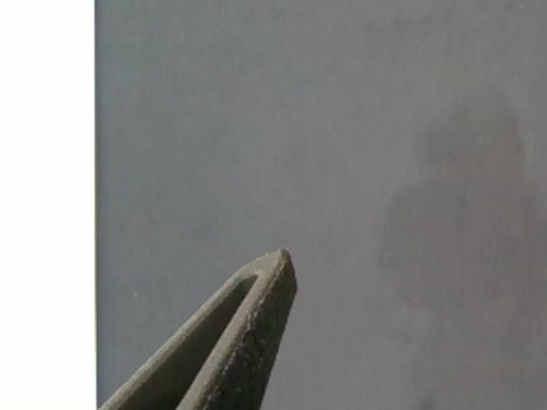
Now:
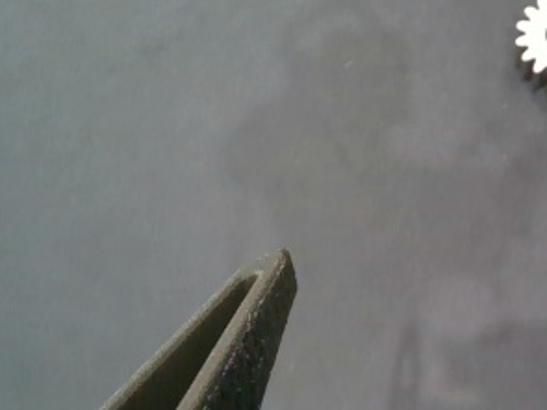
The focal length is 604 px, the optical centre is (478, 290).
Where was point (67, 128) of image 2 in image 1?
[315, 58]
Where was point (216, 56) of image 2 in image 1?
[448, 41]
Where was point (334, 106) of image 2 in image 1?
[527, 108]
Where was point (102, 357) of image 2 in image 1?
[270, 236]
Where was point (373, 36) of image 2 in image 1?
out of view
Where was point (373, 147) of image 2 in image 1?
[546, 149]
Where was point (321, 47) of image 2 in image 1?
[533, 61]
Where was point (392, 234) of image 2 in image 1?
[537, 222]
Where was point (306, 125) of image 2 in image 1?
[499, 115]
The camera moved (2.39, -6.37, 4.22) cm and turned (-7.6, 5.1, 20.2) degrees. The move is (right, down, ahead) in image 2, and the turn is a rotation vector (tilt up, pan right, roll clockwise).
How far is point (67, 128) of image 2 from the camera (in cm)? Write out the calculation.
Match in image 1: (315, 58)
Lens distortion: small
Without the rotation = (315, 58) rotated by (7.6, -5.1, -20.2) degrees = (153, 41)
Shift in y = 41 - 128 = -87 px
Pixels from centre = 41 - 290 = -249 px
Depth = (focal length * move down - pixels from centre * move ahead) / shift = (604 * (-6.37) - (-249) * 4.22) / (-87) = (-3847.48 - (-1050.78)) / (-87) = -2796.7 / (-87) = 32.1 cm
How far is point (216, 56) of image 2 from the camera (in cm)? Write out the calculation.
Match in image 1: (448, 41)
Lens distortion: small
Without the rotation = (448, 41) rotated by (7.6, -5.1, -20.2) degrees = (285, -24)
Shift in y = -24 - 56 = -80 px
Pixels from centre = -24 - 290 = -314 px
Depth = (focal length * move down - pixels from centre * move ahead) / shift = (604 * (-6.37) - (-314) * 4.22) / (-80) = (-3847.48 - (-1325.08)) / (-80) = -2522.4 / (-80) = 31.5 cm
